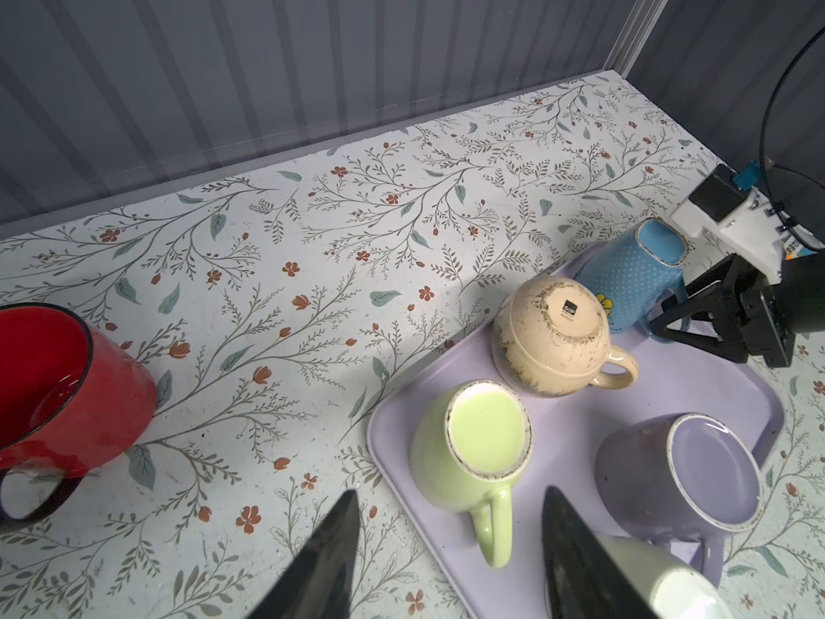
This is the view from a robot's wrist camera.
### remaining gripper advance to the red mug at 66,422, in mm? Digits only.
95

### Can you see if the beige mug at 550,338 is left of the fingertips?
No

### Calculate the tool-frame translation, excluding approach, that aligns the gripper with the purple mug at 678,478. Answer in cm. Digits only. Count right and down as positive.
(16.0, 11.8)

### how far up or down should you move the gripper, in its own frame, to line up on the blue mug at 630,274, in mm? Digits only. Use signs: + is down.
32

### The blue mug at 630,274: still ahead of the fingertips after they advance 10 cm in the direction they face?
Yes

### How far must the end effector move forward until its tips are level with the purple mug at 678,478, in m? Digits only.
0.103

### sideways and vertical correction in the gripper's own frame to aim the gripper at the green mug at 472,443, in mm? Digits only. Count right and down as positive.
(15, 73)

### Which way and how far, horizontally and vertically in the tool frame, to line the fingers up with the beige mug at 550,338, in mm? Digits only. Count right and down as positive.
(82, 54)

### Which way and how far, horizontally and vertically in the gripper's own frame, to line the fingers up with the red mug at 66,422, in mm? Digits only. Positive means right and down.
(-222, 57)

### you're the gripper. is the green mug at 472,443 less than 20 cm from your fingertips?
Yes

